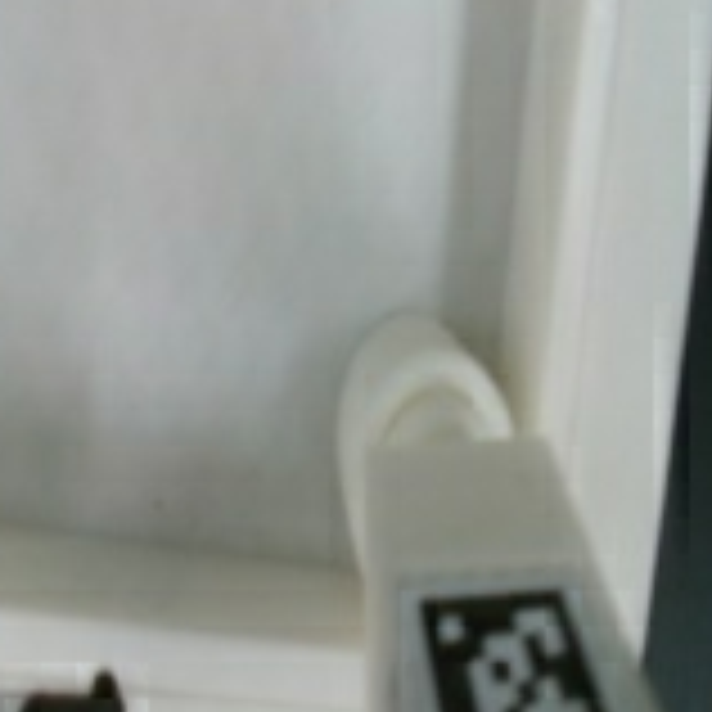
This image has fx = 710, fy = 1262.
camera to the panel @ [223, 187] distance pls
Answer: 5.7 inches
Say the depth of pixel [700, 15].
Answer: 5.2 inches
I'd like to know the distance between the panel @ [223, 187] and pixel [398, 506].
Answer: 2.4 inches
Estimate the camera's range to pixel [380, 223].
Answer: 6.0 inches
distance pixel [412, 430] and pixel [700, 15]
Answer: 2.7 inches
How far is pixel [358, 660] from pixel [529, 137]?
Answer: 2.8 inches
